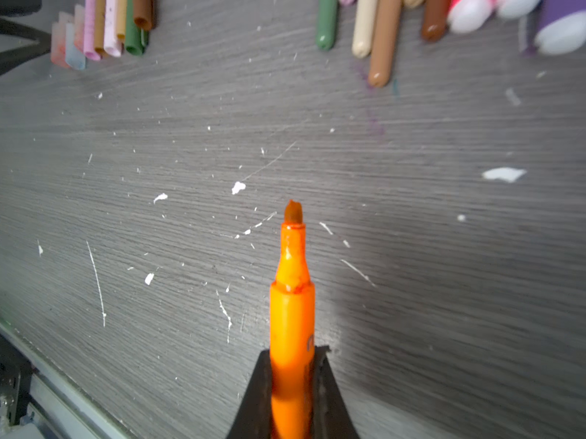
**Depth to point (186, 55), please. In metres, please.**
0.189 metres

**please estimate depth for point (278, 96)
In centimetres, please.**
15.2 centimetres

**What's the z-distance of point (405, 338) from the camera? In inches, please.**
4.5 inches

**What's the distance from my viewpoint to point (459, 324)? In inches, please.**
4.2 inches

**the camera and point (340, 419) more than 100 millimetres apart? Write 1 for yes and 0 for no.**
0

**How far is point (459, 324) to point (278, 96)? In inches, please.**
5.8 inches

